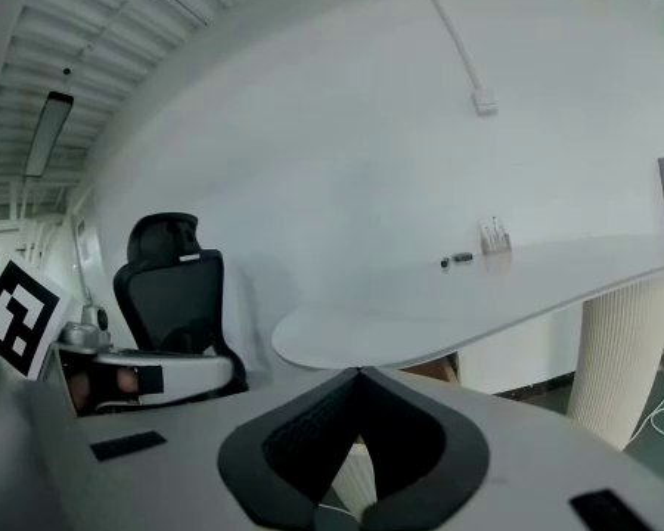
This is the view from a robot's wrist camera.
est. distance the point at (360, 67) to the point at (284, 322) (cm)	97
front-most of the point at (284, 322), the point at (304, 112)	point at (284, 322)
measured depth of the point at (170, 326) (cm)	69
